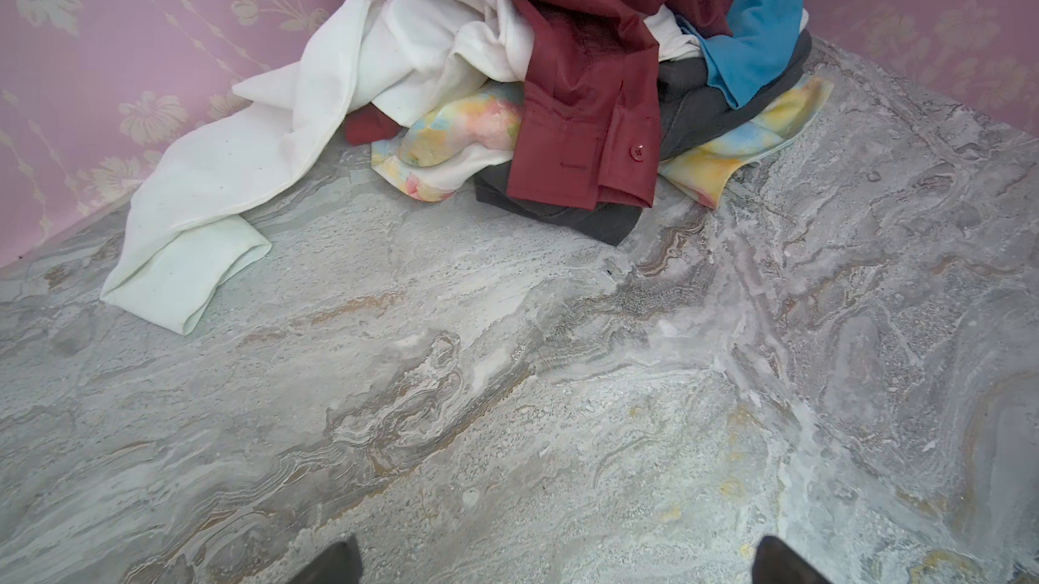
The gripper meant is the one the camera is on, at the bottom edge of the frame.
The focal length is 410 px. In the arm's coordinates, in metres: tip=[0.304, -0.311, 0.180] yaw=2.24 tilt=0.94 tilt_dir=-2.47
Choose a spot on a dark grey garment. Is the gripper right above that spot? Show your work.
Dark grey garment: pixel (698, 117)
Spot straight below the gripper: (552, 556)
Gap right in the picture ~ 0.117 m
Gap up in the picture ~ 0.283 m
Picture right, in the arm's axes = (cos(yaw), sin(yaw)) = (cos(2.24), sin(2.24)) = (-0.620, 0.784)
Picture up, in the arm's axes = (-sin(yaw), cos(yaw)) = (-0.784, -0.620)
Move = gap right * picture right + gap up * picture up = 0.117 * (-0.620, 0.784) + 0.283 * (-0.784, -0.620) = (-0.294, -0.084) m
New position = tip + move = (0.304, -0.311) + (-0.294, -0.084) = (0.010, -0.395) m
Length of the move = sqrt((-0.294)**2 + (-0.084)**2) = 0.306 m
Lined up (within 0.02 m)? 0.306 >= 0.02, so no
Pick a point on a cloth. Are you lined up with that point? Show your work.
Cloth: pixel (702, 170)
Spot straight below the gripper: (552, 556)
Gap right in the picture ~ 0.123 m
Gap up in the picture ~ 0.255 m
Picture right, in the arm's axes = (cos(yaw), sin(yaw)) = (cos(2.24), sin(2.24)) = (-0.620, 0.784)
Picture up, in the arm's axes = (-sin(yaw), cos(yaw)) = (-0.784, -0.620)
Move = gap right * picture right + gap up * picture up = 0.123 * (-0.620, 0.784) + 0.255 * (-0.784, -0.620) = (-0.276, -0.062) m
New position = tip + move = (0.304, -0.311) + (-0.276, -0.062) = (0.028, -0.373) m
Length of the move = sqrt((-0.276)**2 + (-0.062)**2) = 0.283 m
Lined up (within 0.02 m)? 0.283 >= 0.02, so no
